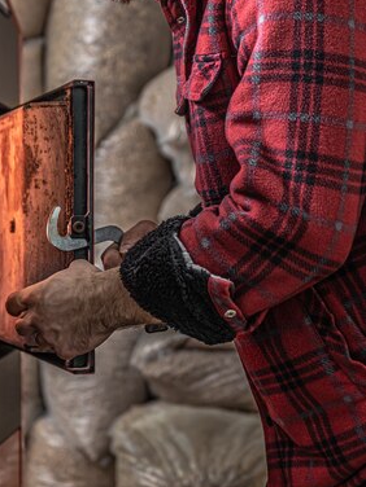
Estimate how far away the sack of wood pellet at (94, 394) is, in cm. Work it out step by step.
Edges: (141, 329), (92, 460)
Physical size ≈ 35.3 cm
Apparent size = √((141 - 92)² + (460 - 329)²) = 140 px
Focal length ≈ 1000 px
Depth = focal length · physical size / apparent size = 1000 · 35.3 / 140 = 252.1 cm
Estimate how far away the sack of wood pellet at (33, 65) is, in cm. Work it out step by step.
Edges: (32, 38), (31, 100)
Physical size ≈ 15.8 cm
Apparent size = √((32 - 31)² + (100 - 38)²) = 62 px
Depth = focal length · physical size / apparent size = 1000 · 15.8 / 62 = 254.8 cm
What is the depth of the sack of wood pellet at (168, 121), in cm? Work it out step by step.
Edges: (167, 68), (192, 188)
Physical size ≈ 29.8 cm
Apparent size = √((192 - 167)² + (188 - 68)²) = 123 px
Depth = focal length · physical size / apparent size = 1000 · 29.8 / 123 = 242.3 cm
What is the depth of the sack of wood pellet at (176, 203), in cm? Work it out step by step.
Edges: (158, 221), (194, 187)
Physical size ≈ 11.9 cm
Apparent size = √((194 - 158)² + (221 - 187)²) = 50 px
Depth = focal length · physical size / apparent size = 1000 · 11.9 / 50 = 238.0 cm
